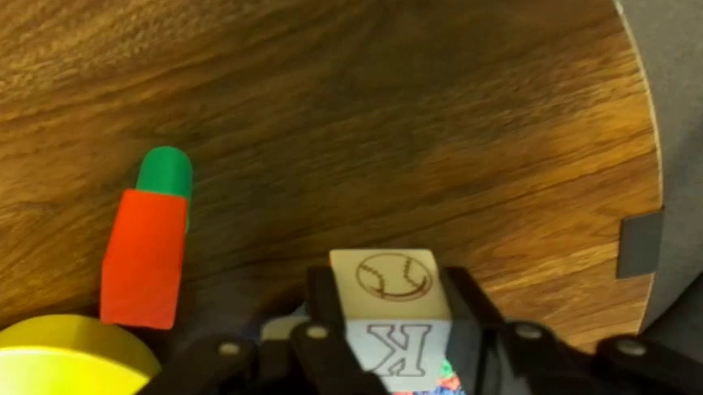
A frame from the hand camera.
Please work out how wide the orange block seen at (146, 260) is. 1.2 in
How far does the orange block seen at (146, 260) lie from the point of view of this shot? 9.1 in
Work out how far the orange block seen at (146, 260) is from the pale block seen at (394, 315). 4.4 in
